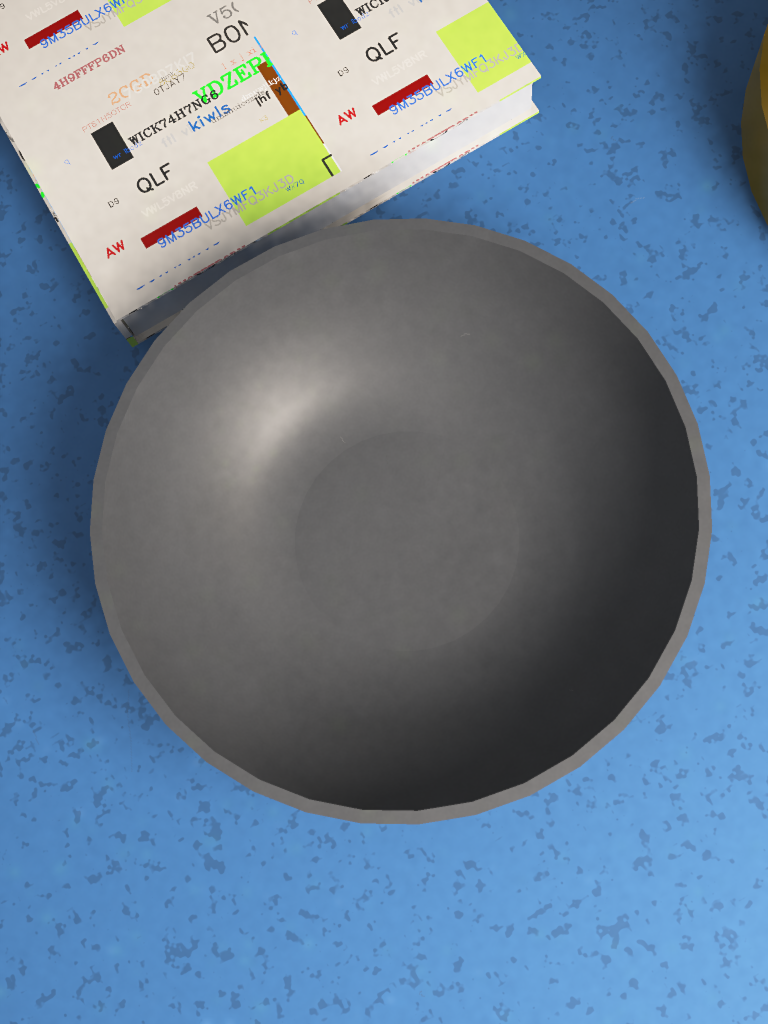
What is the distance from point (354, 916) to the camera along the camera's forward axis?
32.6 centimetres

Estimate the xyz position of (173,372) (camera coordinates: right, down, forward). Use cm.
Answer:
(-5.4, -3.6, 32.8)

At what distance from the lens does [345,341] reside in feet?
1.137

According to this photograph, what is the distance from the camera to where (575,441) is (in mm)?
338

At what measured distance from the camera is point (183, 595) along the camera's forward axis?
1.081 ft

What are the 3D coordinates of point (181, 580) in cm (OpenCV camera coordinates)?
(-5.2, 1.8, 33.1)

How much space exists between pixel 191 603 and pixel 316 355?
0.075 m

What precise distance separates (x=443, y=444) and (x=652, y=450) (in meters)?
0.059

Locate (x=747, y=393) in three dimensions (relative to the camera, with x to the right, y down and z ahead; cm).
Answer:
(9.9, -3.2, 34.9)

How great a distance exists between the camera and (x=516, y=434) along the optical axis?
0.347 meters

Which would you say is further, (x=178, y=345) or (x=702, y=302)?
(x=702, y=302)

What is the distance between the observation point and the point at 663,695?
33.3 cm

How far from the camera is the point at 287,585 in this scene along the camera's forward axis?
0.344 m

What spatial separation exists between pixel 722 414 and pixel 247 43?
0.559 feet

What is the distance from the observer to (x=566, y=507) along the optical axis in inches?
13.36

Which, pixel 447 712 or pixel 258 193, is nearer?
pixel 447 712

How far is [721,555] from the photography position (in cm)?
34.0

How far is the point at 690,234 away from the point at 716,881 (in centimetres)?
17.5

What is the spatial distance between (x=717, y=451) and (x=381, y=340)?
0.314ft

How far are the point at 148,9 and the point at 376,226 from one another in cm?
11.0
